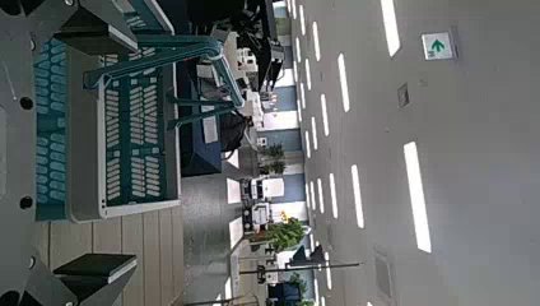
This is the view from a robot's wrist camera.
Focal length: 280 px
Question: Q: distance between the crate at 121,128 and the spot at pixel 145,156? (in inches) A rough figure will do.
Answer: 2 in

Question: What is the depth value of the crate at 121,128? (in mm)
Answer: 423 mm

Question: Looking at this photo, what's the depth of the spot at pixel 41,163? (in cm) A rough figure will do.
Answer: 26 cm

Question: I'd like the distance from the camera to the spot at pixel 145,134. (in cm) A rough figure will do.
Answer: 43 cm

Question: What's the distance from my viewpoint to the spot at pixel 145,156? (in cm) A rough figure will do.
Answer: 42 cm

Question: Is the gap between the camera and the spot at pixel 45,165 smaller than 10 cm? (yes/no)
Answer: No

